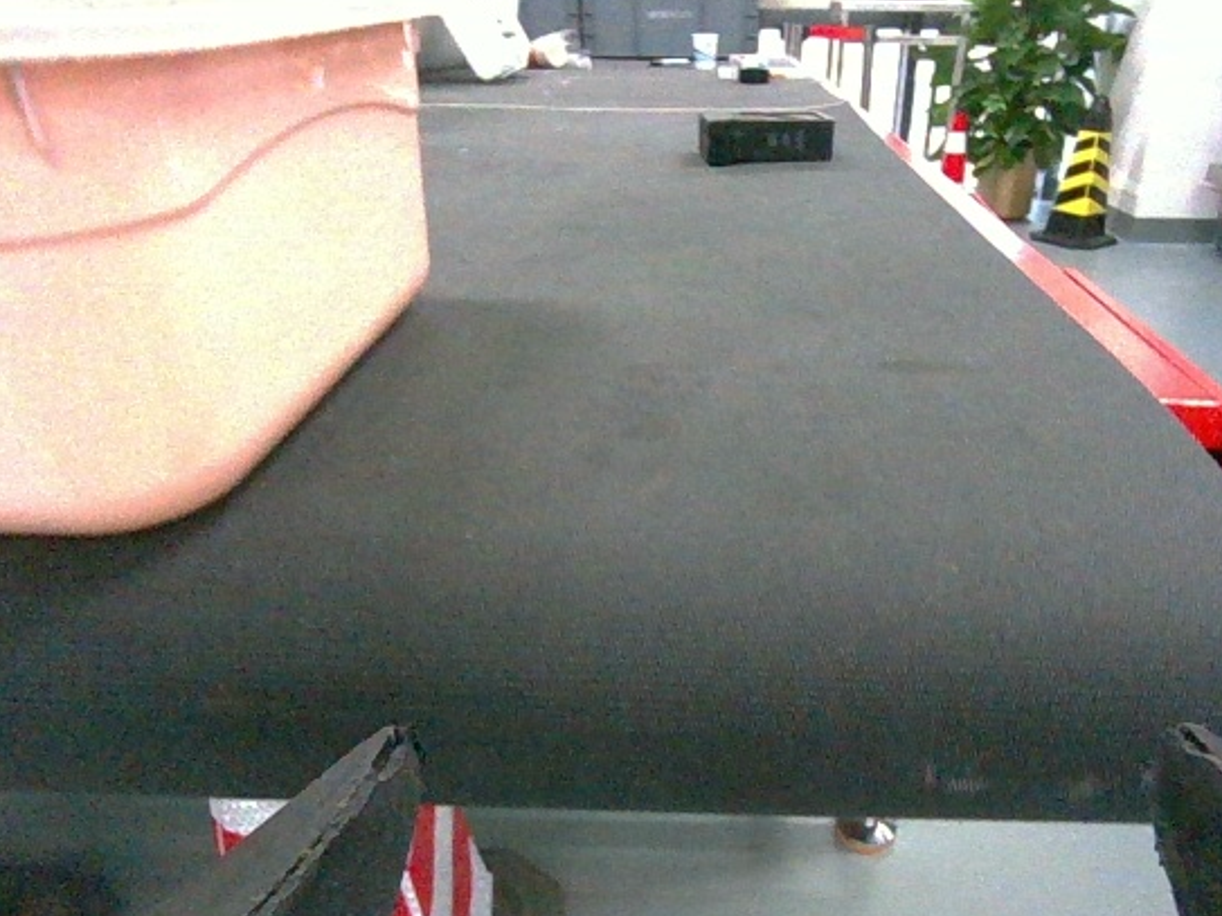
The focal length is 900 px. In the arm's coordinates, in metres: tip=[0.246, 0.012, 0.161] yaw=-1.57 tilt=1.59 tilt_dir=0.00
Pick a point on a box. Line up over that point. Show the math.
Box: at (194, 223)
Going straight down, the gripper lands: below the image
Offset right in the image ≈ -0.155 m
Offset up in the image ≈ 0.185 m
Image right, in the arm's axes = (cos(yaw), sin(yaw)) = (cos(-1.57), sin(-1.57)) = (0.001, -1.000)
Image up, in the arm's axes = (-sin(yaw), cos(yaw)) = (1.000, 0.001)
Move = offset right × image right + offset up × image up = -0.155 × (0.001, -1.000) + 0.185 × (1.000, 0.001) = (0.185, 0.155) m
Goal = tip + move = (0.246, 0.012) + (0.185, 0.155) = (0.431, 0.167) m
Distance to move = √(0.185² + 0.155²) = 0.241 m
Lined up before moving (within 0.02 m)? 0.241 ≥ 0.02, so no
